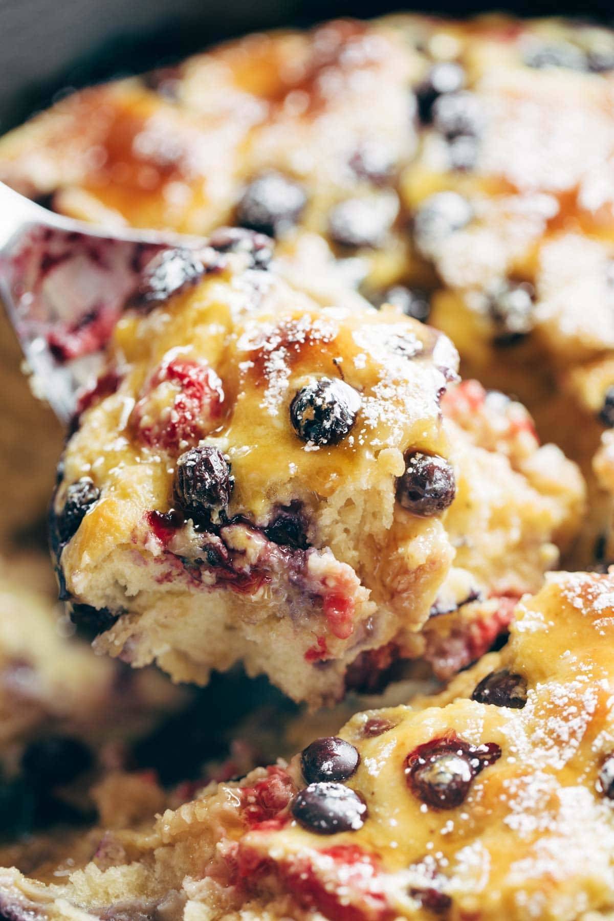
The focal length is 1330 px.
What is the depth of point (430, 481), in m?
0.217
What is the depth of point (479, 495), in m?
0.238
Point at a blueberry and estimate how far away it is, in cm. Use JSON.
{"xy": [446, 770], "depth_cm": 20.3}
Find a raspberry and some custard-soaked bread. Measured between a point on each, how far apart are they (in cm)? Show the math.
Raspberry: pixel (178, 405), depth ≈ 22.4 cm
Custard-soaked bread: pixel (292, 483), depth ≈ 21.7 cm
Offset in the image plane ≈ 2.3 cm
Depth offset = 22.4 − 21.7 = 0.7 cm
Straight-line distance = √(offset in the image plane² + depth offset²) = √(2.3² + 0.7²) = 2.4 cm
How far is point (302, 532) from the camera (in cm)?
21.9
